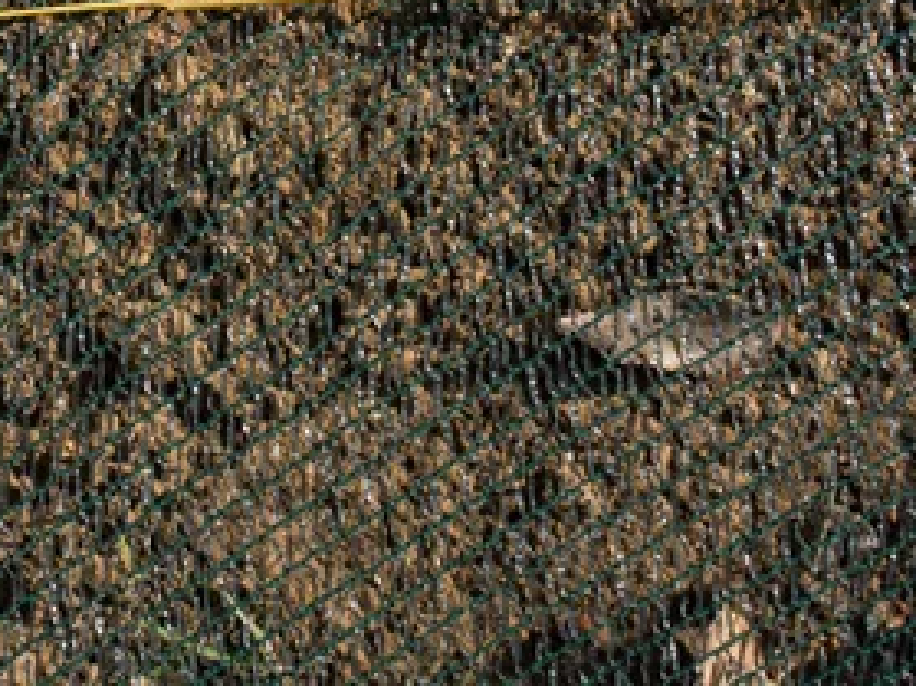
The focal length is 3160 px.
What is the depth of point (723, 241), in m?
0.499
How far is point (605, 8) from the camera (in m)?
0.503
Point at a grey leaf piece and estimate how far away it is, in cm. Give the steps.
Position in the image: (677, 333)
Opposite edges: (559, 326), (776, 339)
Apparent size = sqrt((776 - 559)**2 + (339 - 326)**2) = 217 px
Physical size ~ 3.4 cm
Depth = focal length * physical size / apparent size = 3160 * 3.4 / 217 = 49.5 cm
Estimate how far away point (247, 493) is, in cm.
49.9
